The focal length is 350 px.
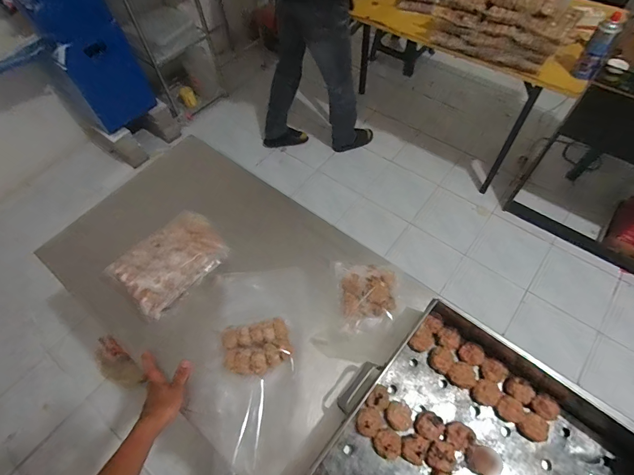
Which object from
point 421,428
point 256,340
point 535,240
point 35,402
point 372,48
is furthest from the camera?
point 372,48

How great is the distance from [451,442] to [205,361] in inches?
19.09

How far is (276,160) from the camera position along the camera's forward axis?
2.126m

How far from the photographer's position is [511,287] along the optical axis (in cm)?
158.6

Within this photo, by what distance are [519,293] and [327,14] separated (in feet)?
4.917

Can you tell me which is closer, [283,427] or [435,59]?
[283,427]

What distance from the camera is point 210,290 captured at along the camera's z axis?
784 mm

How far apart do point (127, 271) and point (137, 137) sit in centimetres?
166.5

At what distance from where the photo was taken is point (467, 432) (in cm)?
58.2

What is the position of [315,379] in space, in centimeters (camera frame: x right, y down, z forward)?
(-0.3, 27.1, 66.8)

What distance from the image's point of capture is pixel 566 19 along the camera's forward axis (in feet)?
3.598

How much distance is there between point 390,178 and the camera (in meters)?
2.102

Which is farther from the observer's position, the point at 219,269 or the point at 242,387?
the point at 219,269

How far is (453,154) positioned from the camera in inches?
101.74

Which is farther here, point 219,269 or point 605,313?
point 605,313

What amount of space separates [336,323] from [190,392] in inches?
11.81

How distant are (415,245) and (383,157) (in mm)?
625

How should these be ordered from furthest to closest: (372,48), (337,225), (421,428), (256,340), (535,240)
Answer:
(372,48), (337,225), (535,240), (256,340), (421,428)

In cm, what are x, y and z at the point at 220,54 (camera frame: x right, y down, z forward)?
(-68.3, -128.8, 247.4)

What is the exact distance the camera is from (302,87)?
6.250ft

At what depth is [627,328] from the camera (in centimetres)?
149.1

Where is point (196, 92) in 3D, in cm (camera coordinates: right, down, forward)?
(-77.9, -93.5, 226.7)

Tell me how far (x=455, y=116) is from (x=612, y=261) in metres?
1.331
